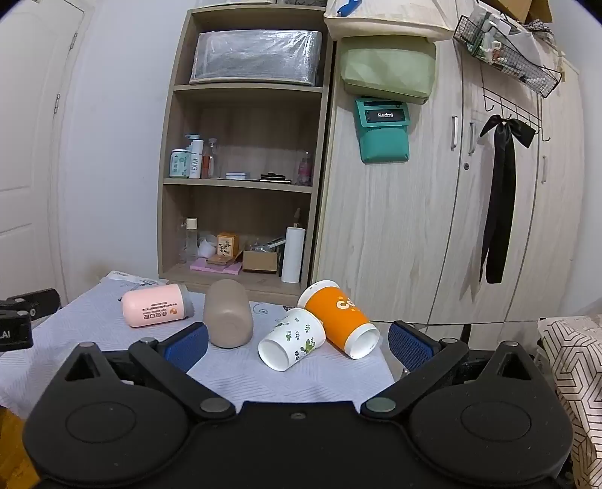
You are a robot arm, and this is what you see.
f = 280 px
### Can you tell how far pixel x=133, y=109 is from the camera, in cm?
100.3

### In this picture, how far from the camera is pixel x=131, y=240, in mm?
1173

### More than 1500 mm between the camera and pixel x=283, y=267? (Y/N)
N

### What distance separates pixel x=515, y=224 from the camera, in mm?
734

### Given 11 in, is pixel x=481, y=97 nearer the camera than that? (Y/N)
N

